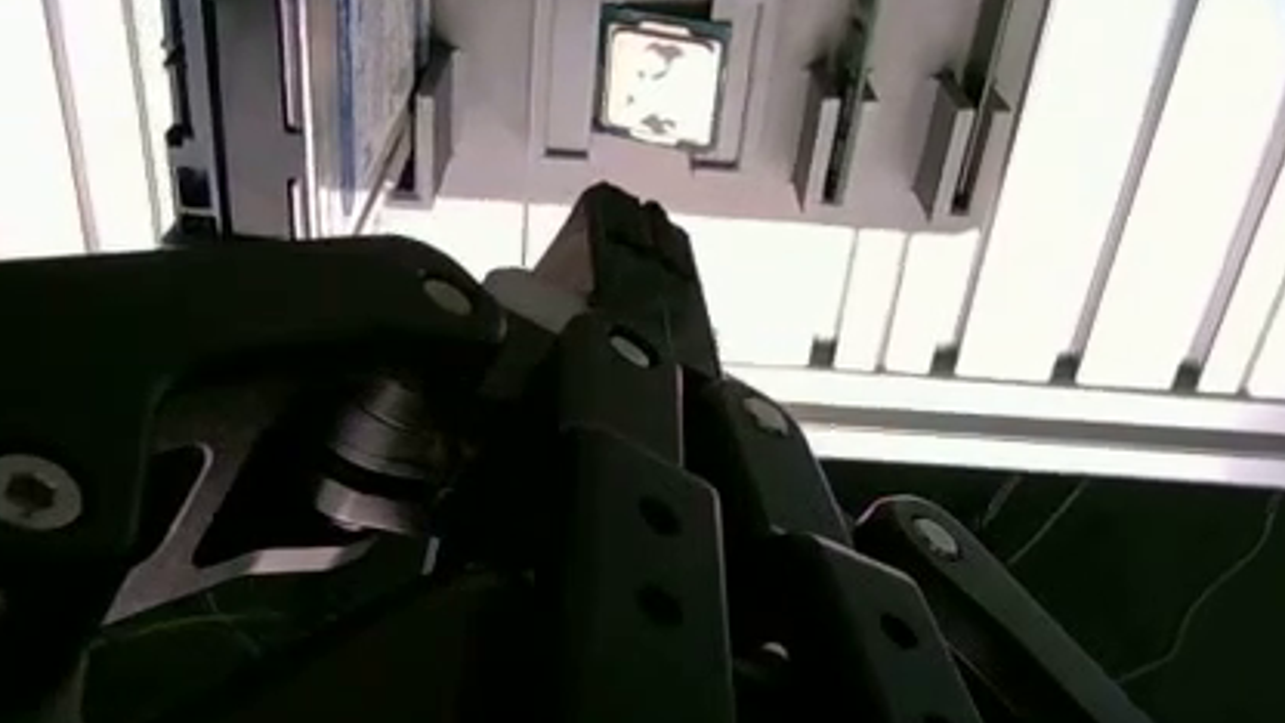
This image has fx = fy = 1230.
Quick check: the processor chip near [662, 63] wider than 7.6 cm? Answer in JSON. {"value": false}
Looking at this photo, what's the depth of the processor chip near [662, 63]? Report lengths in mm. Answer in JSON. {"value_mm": 339}
